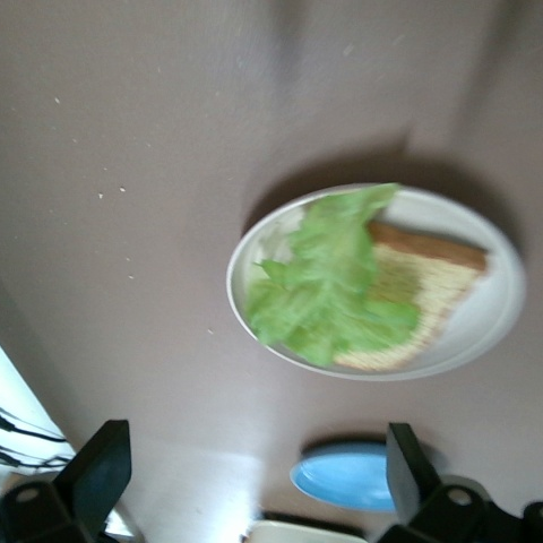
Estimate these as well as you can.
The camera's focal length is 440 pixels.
To grab the lettuce leaf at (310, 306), do I steer left or right? Reply in plain English.
Answer:
Should be right.
Give me the range from the camera to the lettuce leaf. Reply in plain English.
Answer:
Approximately 11.5 inches.
